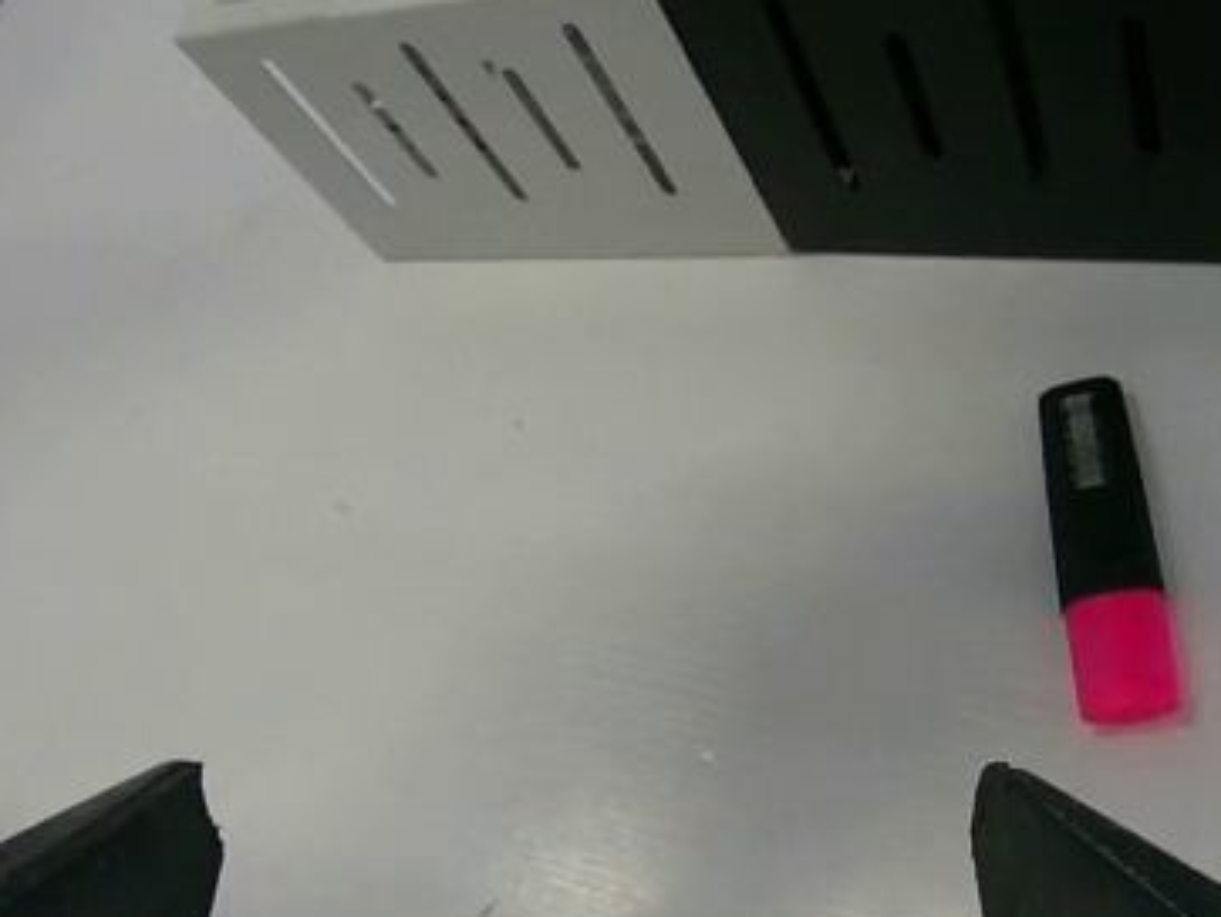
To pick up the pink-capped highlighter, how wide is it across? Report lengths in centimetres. 2.5
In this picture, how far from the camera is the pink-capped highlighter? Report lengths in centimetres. 35.0
